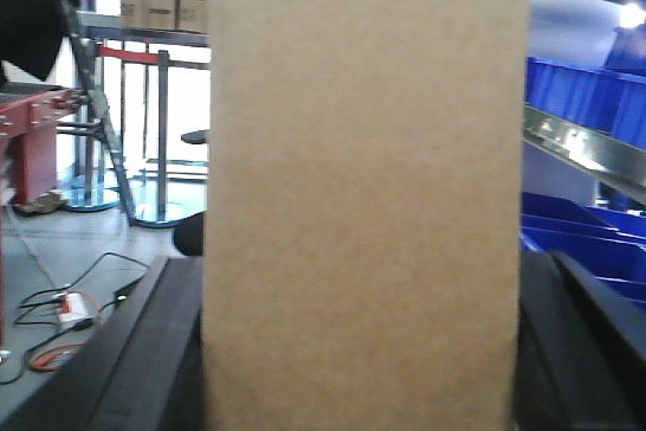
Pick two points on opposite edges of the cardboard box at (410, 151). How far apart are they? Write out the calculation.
Physical span ≈ 4.7 cm
Opposite edges: (210, 149), (521, 153)
Span in pixels = sqrt((521 - 210)^2 + (153 - 149)^2) = 311 px
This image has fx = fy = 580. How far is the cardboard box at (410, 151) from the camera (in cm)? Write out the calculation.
Depth = focal length * physical span / span in pixels = 580 * 4.7 / 311 = 8.8 cm
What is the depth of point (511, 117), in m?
0.087
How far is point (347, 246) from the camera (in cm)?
8.5
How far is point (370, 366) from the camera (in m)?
0.085
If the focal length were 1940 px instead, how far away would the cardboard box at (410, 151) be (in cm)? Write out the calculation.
Depth = focal length * physical span / span in pixels = 1940 * 4.7 / 311 = 29.3 cm
